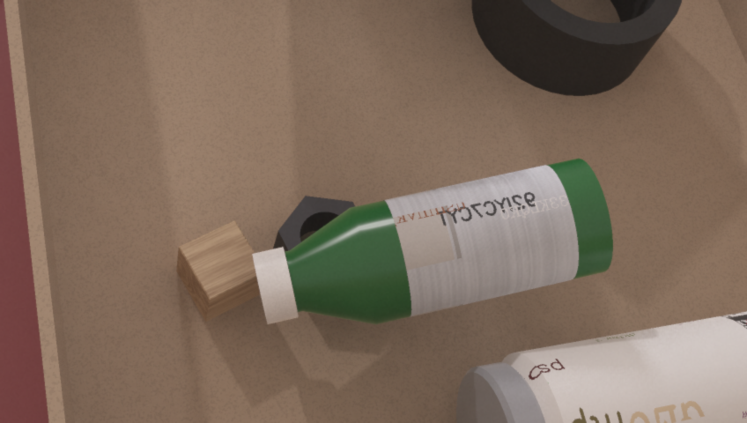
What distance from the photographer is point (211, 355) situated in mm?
442

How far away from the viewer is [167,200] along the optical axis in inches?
18.54

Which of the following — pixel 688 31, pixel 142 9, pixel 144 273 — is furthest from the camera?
pixel 688 31

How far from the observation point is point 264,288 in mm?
406

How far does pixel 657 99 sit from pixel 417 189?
0.509 feet

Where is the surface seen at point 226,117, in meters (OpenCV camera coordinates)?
(-0.072, -0.046, 0.497)

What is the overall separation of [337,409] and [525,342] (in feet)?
0.317

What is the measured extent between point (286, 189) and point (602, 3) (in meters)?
0.226

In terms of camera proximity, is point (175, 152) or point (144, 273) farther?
point (175, 152)

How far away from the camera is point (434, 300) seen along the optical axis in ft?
1.352

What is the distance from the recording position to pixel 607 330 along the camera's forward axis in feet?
1.601

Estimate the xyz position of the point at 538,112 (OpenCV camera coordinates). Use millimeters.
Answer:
(88, -53, 538)

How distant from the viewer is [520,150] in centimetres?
52.4

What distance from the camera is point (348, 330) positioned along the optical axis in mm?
461

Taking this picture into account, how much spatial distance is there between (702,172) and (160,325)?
296mm

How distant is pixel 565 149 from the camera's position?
53.1 centimetres

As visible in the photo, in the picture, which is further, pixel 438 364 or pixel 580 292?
pixel 580 292

